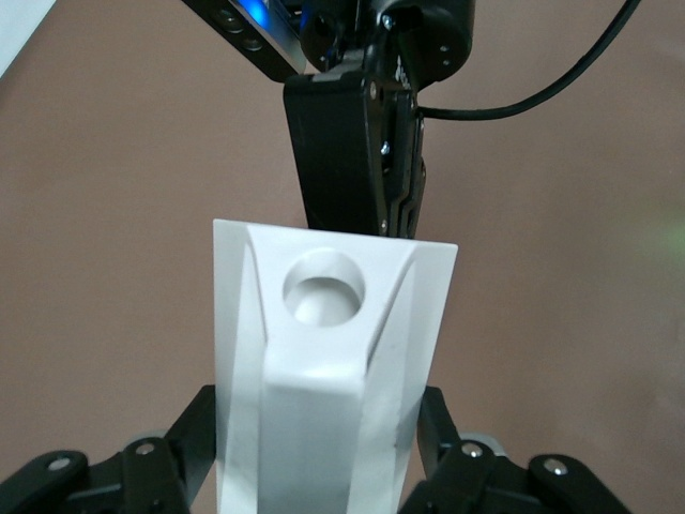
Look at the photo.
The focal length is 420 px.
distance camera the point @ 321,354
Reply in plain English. Depth: 4 in.
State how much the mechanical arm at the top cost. Can't tell from the photo.
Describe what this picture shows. A pale, angular piece with a round recess sits in front of a plain brownish surface, with black gripper parts at the lower left and right and a black mechanical arm with a cable above it.
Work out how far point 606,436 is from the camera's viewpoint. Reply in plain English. 21 in, roughly.
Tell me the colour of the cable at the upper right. The cable is black.
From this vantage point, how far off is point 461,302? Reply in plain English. 21 in.
